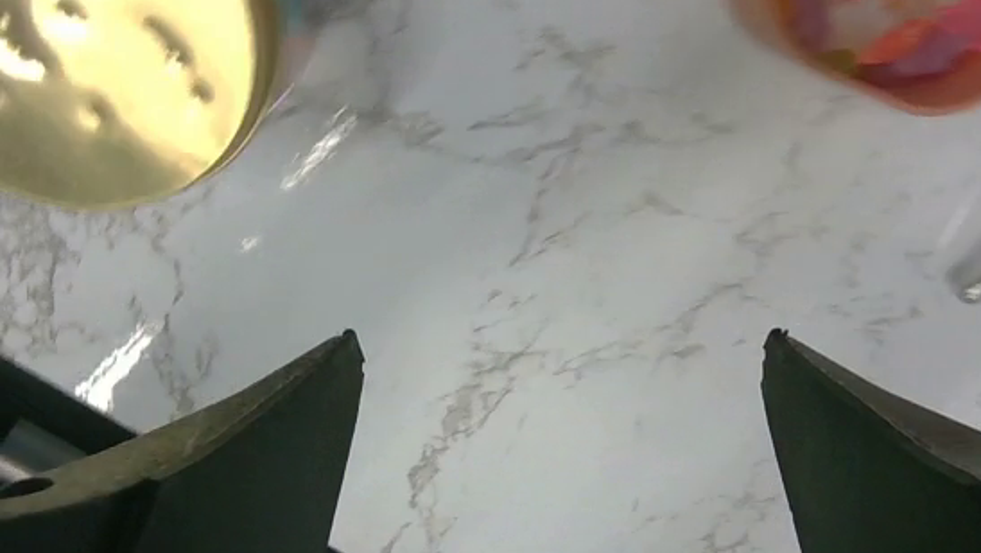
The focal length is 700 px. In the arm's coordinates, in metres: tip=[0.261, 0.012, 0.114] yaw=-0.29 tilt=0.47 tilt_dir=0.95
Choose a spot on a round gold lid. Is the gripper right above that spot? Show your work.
Round gold lid: at (130, 36)
Where the gripper would land: (513, 190)
Offset right in the image ≈ -0.084 m
Offset up in the image ≈ 0.062 m
Image right, in the arm's axes = (cos(yaw), sin(yaw)) = (cos(-0.29), sin(-0.29)) = (0.958, -0.286)
Image up, in the arm's axes = (-sin(yaw), cos(yaw)) = (0.286, 0.958)
Move = offset right × image right + offset up × image up = -0.084 × (0.958, -0.286) + 0.062 × (0.286, 0.958) = (-0.063, 0.083) m
Target = tip + move = (0.261, 0.012) + (-0.063, 0.083) = (0.198, 0.095) m
Distance to move = √((-0.063)² + 0.083²) = 0.104 m
Lined up (within 0.02 m)? 0.104 ≥ 0.02, so no
